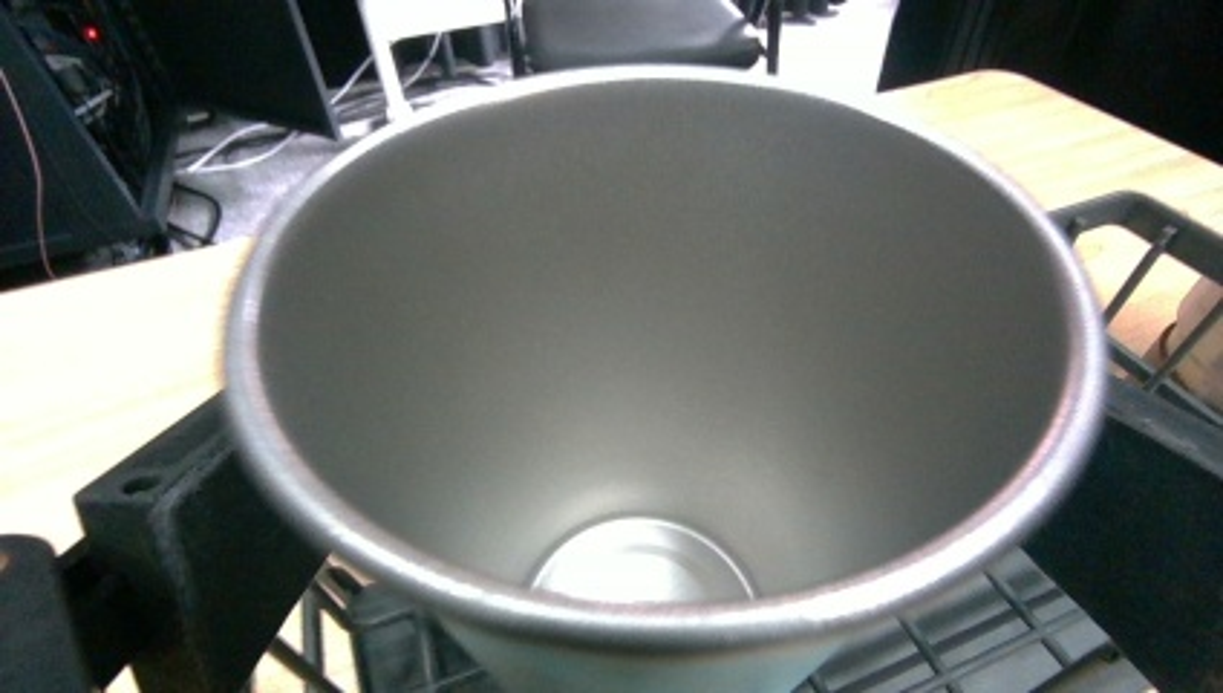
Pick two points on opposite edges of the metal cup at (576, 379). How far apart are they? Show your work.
Real span ~ 6.9 cm
Edge pixels: (226, 379), (1103, 379)
Apparent span = 1103 - 226 = 877 px
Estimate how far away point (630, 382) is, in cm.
11.2
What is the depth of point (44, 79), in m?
1.050
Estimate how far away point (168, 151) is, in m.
1.509
